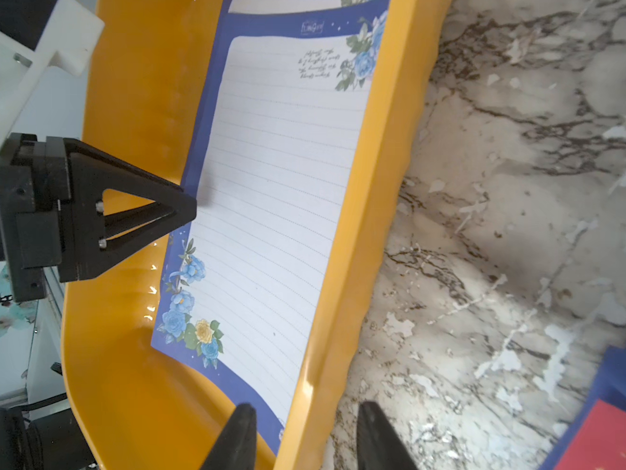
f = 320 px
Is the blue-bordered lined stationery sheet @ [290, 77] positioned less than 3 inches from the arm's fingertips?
no
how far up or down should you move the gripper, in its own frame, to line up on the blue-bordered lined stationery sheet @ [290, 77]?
up: 3.3 inches
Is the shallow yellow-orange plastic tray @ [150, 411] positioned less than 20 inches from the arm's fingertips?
yes
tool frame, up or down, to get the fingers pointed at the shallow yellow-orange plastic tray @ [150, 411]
down
